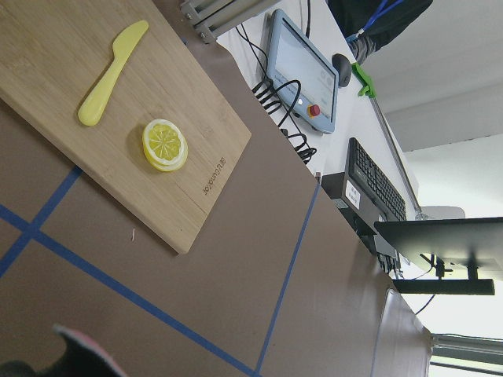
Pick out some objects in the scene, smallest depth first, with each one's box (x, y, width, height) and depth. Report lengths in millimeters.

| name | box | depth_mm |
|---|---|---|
| wooden cutting board | [0, 0, 251, 253] | 379 |
| yellow knife | [78, 20, 71, 106] | 395 |
| lemon slice | [142, 119, 46, 52] | 450 |
| black monitor | [374, 218, 129, 76] | 879 |
| black keyboard | [347, 137, 59, 84] | 1129 |
| black computer mouse | [332, 53, 20, 34] | 1134 |
| green clamp | [352, 63, 24, 35] | 1297 |

